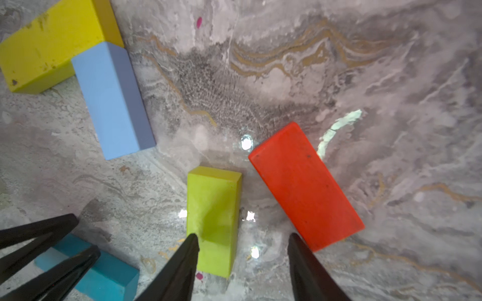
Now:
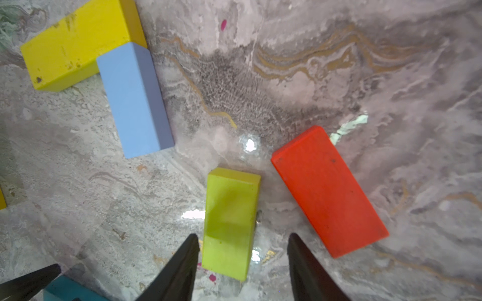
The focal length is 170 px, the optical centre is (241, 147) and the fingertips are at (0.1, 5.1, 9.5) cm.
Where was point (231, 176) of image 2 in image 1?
[212, 175]
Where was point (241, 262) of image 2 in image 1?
[225, 259]
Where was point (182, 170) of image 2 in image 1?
[165, 170]
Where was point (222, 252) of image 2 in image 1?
[205, 250]
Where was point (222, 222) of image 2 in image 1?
[204, 220]
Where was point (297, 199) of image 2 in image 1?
[275, 195]
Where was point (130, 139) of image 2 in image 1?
[109, 140]
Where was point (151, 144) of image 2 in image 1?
[130, 144]
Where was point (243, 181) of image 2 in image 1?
[223, 179]
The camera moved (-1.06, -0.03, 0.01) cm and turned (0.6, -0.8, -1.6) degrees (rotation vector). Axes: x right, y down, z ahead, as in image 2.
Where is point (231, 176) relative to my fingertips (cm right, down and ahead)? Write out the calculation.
Match in image 1: (212, 175)
Lens distortion: small
Without the rotation = (212, 175) rotated by (-0.6, 0.8, 1.6) degrees = (214, 176)
Disparity in x = 214 - 231 = -17 px
Pixels from centre = 214 - 241 = -27 px
Depth = (focal length * move right - pixels from centre * move ahead) / disparity = (170 * (-1.06) - (-27) * 0.01) / (-17) = (-180.2 - (-0.27)) / (-17) = -179.93 / (-17) = 10.6 cm
Right of the camera = (x - centre x) * depth / focal length = (231 - 241) * 10.6 / 170 = -0.6 cm
Down from the camera = (y - centre y) * depth / focal length = (176 - 147) * 10.6 / 170 = 1.8 cm
Offset = (right, down, depth) - fingertips = (-0.6, 1.8, 10.6) - (0.1, 5.1, 9.5) = (-0.7, -3.3, 1.1) cm
Between the fingers? no
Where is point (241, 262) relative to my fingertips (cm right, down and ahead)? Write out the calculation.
Match in image 1: (225, 259)
Lens distortion: small
Without the rotation = (225, 259) rotated by (-0.6, 0.8, 1.6) degrees = (224, 261)
Disparity in x = 224 - 241 = -17 px
Pixels from centre = 224 - 241 = -17 px
Depth = (focal length * move right - pixels from centre * move ahead) / disparity = (170 * (-1.06) - (-17) * 0.01) / (-17) = (-180.2 - (-0.17)) / (-17) = -180.03 / (-17) = 10.6 cm
Right of the camera ≈ 0.0 cm
Down from the camera ≈ 6.7 cm
Offset = (right, down, depth) - fingertips = (0.0, 6.7, 10.6) - (0.1, 5.1, 9.5) = (-0.1, 1.6, 1.1) cm
Between the fingers? no
